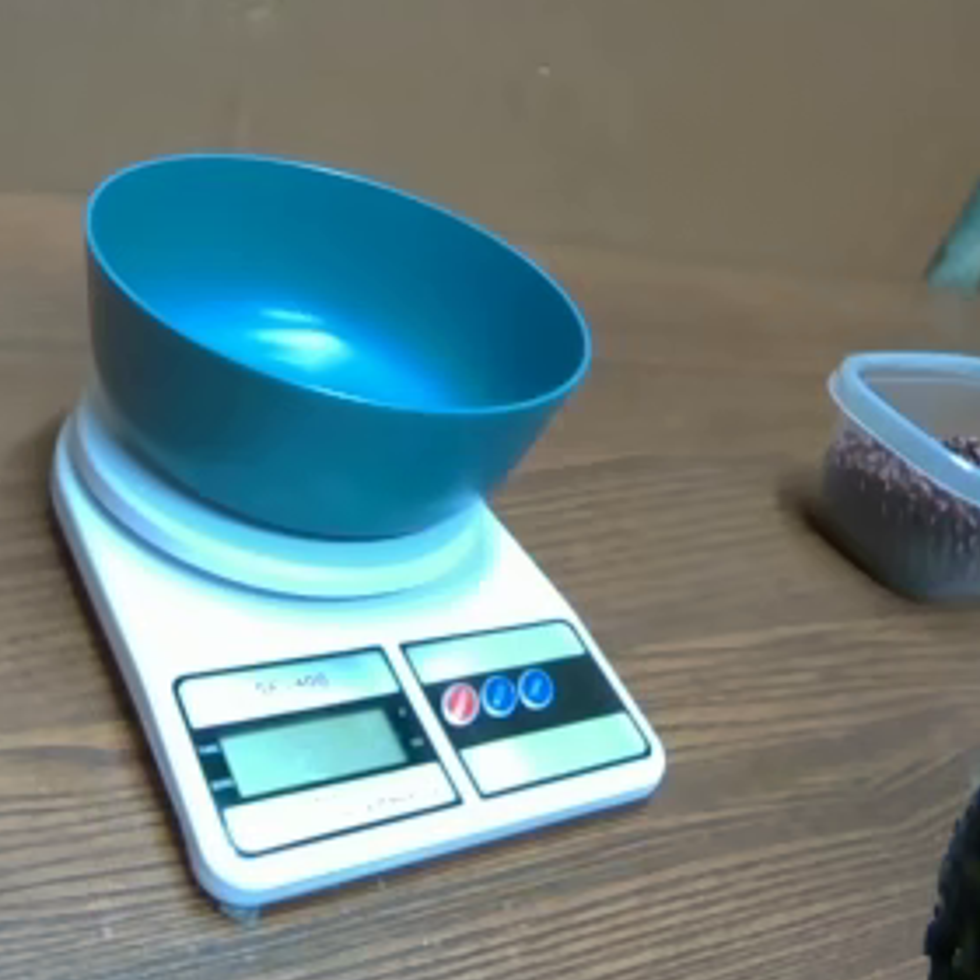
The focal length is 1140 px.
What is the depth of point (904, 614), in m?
0.502
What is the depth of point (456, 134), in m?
0.709
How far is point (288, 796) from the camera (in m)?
0.292
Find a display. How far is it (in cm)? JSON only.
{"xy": [327, 747], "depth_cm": 30.8}
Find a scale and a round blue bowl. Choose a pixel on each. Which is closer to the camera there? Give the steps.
Scale: at (390, 712), depth: about 32.5 cm
Round blue bowl: at (334, 341), depth: about 44.6 cm
Compare the depths: 32.5 < 44.6
Closer to the camera: scale
